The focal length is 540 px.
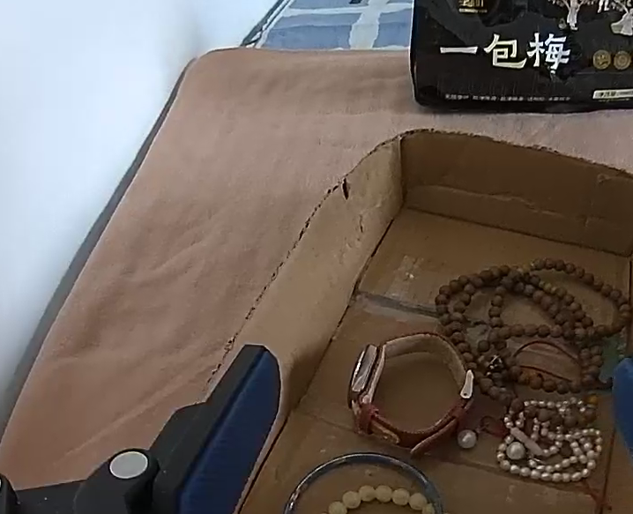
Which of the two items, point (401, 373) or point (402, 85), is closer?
point (401, 373)

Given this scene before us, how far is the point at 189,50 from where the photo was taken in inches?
20.81

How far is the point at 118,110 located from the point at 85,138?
0.166 ft

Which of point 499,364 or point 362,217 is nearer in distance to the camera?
point 499,364

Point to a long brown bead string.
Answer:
(532, 316)

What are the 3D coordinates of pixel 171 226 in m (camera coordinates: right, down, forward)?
(-0.104, -0.020, 0.378)

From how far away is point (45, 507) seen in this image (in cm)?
7.8

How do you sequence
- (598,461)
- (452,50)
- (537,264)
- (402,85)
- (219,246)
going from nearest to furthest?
(598,461) < (537,264) < (219,246) < (452,50) < (402,85)

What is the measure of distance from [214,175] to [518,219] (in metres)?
0.230

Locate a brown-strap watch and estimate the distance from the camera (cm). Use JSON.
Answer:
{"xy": [409, 395], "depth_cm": 25.7}

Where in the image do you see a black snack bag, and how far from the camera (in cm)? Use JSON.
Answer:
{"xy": [546, 33], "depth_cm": 38.2}

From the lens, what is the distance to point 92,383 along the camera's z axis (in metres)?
0.291

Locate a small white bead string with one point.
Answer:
(550, 439)

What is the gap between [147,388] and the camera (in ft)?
0.933

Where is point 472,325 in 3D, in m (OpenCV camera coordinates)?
(0.080, 0.037, 0.276)

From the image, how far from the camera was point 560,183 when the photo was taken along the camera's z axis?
0.289 metres

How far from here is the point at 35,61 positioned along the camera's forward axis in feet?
1.048

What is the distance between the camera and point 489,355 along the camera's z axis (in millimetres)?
260

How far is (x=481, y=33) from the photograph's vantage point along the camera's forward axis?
0.386 metres

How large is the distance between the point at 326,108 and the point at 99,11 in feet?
0.707

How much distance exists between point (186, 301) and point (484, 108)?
28.6 cm
